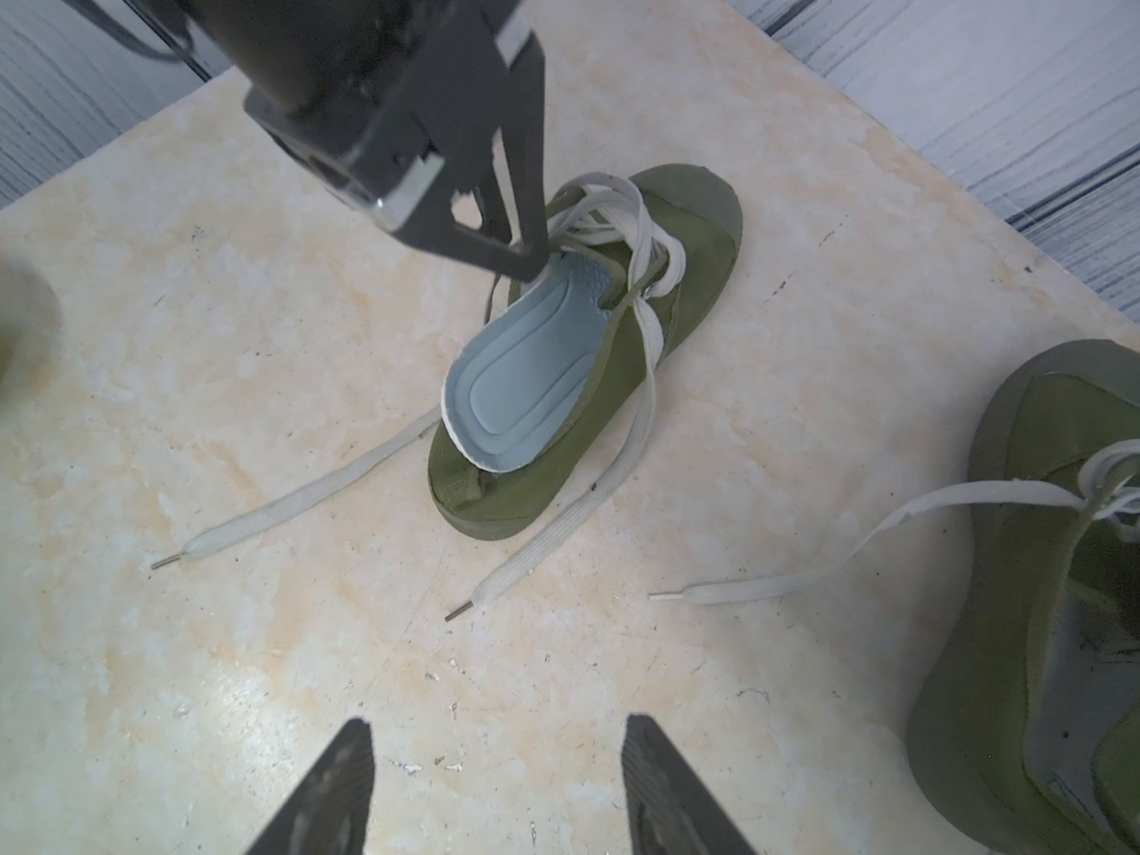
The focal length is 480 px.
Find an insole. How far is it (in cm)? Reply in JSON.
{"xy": [520, 372], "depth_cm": 22.5}
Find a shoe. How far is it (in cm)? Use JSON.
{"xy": [1043, 719], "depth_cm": 21.9}
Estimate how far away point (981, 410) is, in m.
0.293
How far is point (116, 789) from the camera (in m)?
0.253
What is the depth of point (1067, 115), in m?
0.302
